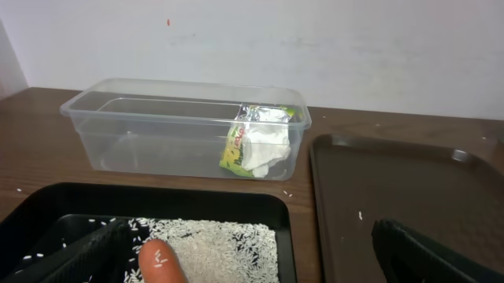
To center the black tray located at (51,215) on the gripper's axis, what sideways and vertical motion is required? Left by 22 cm / down by 12 cm
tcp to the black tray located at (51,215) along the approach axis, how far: 14 cm
